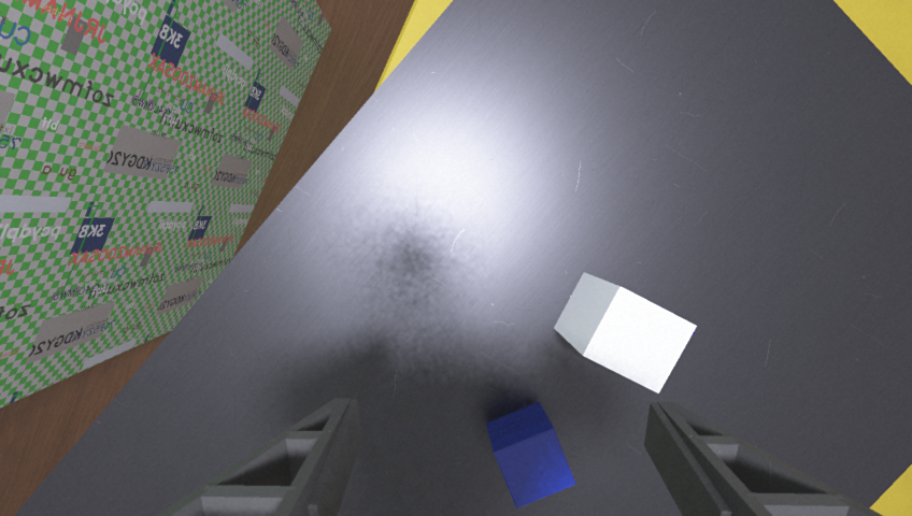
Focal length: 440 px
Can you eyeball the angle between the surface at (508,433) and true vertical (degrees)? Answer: 0
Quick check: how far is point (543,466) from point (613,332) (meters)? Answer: 0.079
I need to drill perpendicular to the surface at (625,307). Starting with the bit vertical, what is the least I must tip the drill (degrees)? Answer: 0
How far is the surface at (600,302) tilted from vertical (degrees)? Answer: 0
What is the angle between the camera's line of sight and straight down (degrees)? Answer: 7
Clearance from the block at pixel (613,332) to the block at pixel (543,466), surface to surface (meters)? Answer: 0.041
